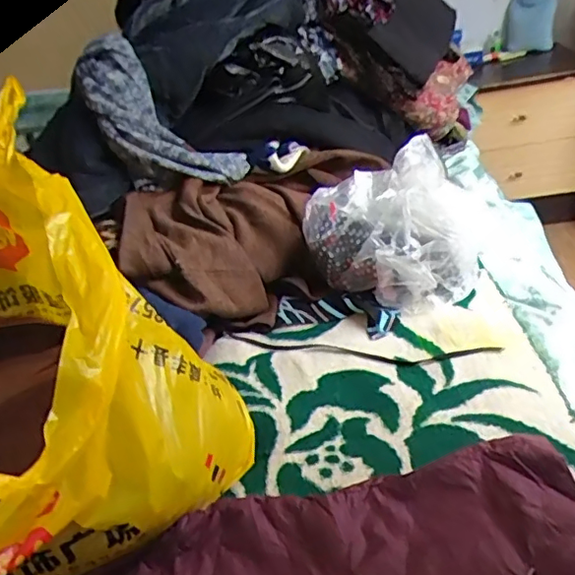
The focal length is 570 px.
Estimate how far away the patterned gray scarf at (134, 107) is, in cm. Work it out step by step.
Opposite edges: (88, 44), (229, 183)
Actual size ≈ 27.4 cm
Apparent size = sqrt((229 - 88)^2 + (183 - 44)^2) = 198 px
Depth = focal length * actual size / apparent size = 570 * 27.4 / 198 = 78.9 cm
